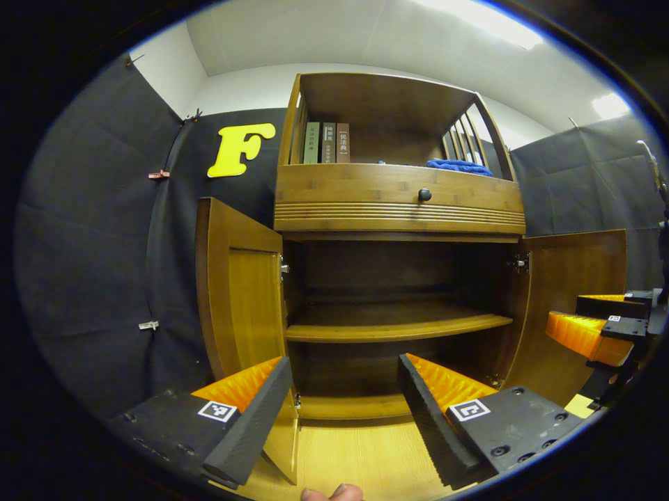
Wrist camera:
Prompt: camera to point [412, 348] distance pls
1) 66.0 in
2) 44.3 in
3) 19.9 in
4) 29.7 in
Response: 4

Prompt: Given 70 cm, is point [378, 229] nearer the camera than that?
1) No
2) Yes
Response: 2

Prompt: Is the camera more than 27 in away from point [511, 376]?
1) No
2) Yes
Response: 1

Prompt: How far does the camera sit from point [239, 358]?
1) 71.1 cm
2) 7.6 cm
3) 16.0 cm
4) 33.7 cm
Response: 3

